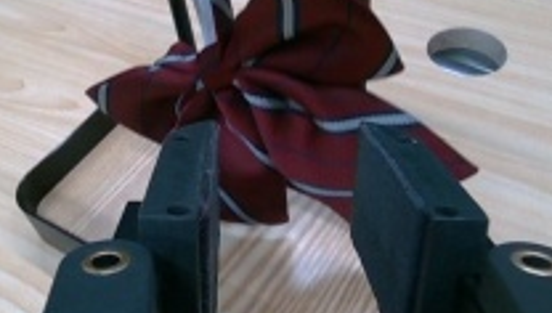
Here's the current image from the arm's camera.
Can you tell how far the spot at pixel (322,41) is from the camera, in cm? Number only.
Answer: 19
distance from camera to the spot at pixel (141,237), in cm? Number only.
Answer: 7
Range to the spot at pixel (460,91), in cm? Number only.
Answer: 36
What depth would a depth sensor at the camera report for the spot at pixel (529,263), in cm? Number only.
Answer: 7
